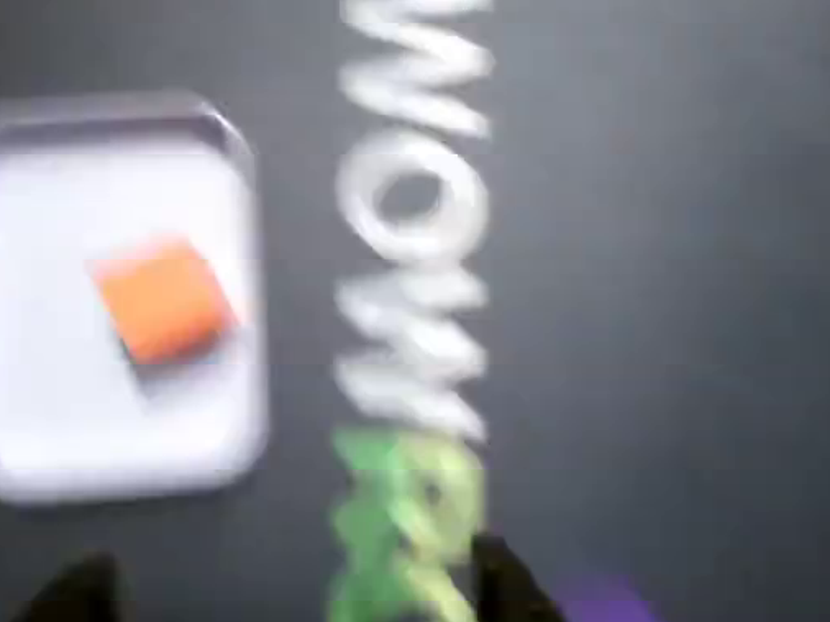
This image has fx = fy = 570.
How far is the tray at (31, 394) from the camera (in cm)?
22.0
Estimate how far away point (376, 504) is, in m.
0.222
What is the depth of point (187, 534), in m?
0.216
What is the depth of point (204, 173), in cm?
22.6
